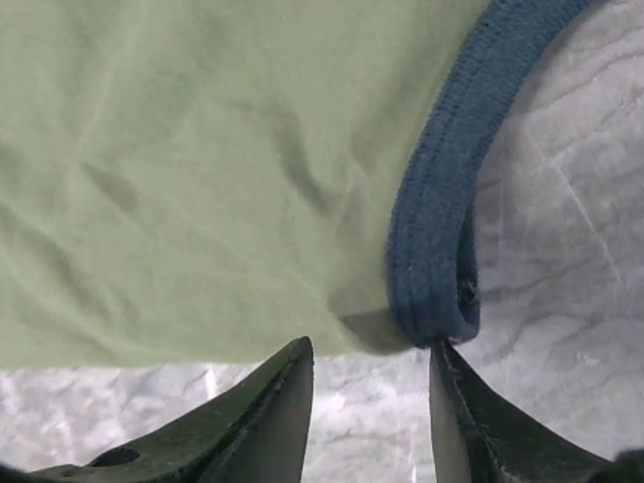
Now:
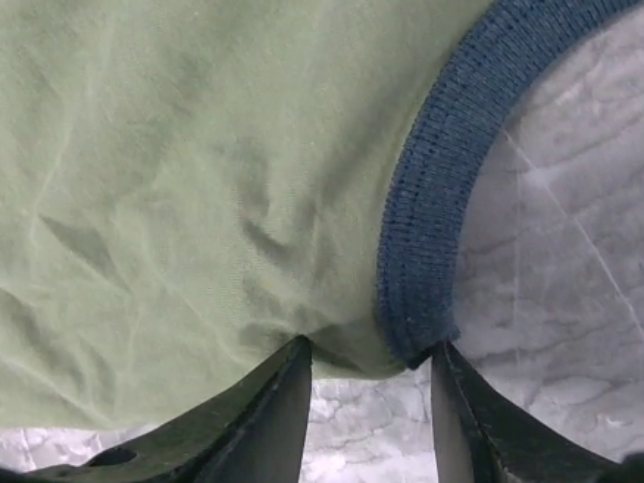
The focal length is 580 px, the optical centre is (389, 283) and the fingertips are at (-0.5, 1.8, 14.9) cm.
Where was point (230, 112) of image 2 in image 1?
[249, 72]
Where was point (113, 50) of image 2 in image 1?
[150, 8]
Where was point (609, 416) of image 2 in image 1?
[587, 354]
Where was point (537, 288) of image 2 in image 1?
[520, 228]
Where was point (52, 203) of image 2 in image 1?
[89, 150]
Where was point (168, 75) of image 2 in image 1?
[195, 31]
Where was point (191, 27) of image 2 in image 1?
out of view
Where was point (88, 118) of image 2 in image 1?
[125, 73]
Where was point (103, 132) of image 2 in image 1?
[137, 82]
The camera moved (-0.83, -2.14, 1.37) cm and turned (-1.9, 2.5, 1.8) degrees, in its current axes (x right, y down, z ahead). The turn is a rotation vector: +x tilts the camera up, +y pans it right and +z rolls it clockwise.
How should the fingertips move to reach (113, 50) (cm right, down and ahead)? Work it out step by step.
In image 1: (150, 8)
Lens distortion: small
Corrected for the turn = (150, 8) rotated by (1.9, -2.5, -1.8) degrees = (106, -13)
Disparity in y = -13 - 50 = -63 px
Pixels from centre = -13 - 283 = -296 px
Depth = (focal length × move down - pixels from centre × move ahead) / disparity = (580 × (-2.14) - (-296) × 1.37) / (-63) = (-1241.2 - (-405.52)) / (-63) = -835.68 / (-63) = 13.3 cm
Right of the camera ≈ -6.4 cm
Down from the camera ≈ -5.4 cm
From the fingertips = (right, down, depth) - fingertips = (-6.4, -5.4, 13.3) - (-0.5, 1.8, 14.9) = (-5.9, -7.2, -1.6) cm
Between the fingers? no
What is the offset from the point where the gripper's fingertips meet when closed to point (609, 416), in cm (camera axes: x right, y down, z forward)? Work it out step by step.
In image 1: (587, 354)
Lens distortion: small
Corrected for the turn = (587, 354) rotated by (1.9, -2.5, -1.8) degrees = (560, 328)
Disparity in y = 328 - 416 = -88 px
Pixels from centre = 328 - 283 = 45 px
Depth = (focal length × move down - pixels from centre × move ahead) / disparity = (580 × (-2.14) - 45 × 1.37) / (-88) = (-1241.2 - 61.65) / (-88) = -1302.85 / (-88) = 14.8 cm
Right of the camera = (x - centre x) × depth / focal length = (609 - 389) × 14.8 / 580 = 5.6 cm
Down from the camera = (y - centre y) × depth / focal length = (416 - 283) × 14.8 / 580 = 3.4 cm
From the fingertips = (right, down, depth) - fingertips = (5.6, 3.4, 14.8) - (-0.5, 1.8, 14.9) = (6.1, 1.6, -0.1) cm
Between the fingers? no
